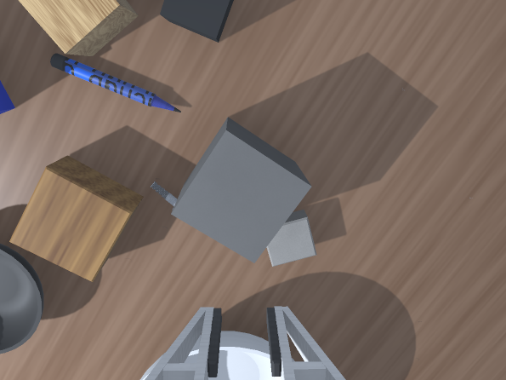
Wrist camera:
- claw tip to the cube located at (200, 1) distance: 6.9 inches.
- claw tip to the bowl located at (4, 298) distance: 10.8 inches.
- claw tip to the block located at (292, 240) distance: 6.7 inches.
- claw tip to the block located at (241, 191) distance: 4.5 inches.
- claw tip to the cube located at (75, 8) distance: 7.4 inches.
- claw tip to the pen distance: 7.7 inches.
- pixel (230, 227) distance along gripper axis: 4.5 inches.
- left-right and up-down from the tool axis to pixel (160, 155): Left 2.4 inches and up 0.3 inches.
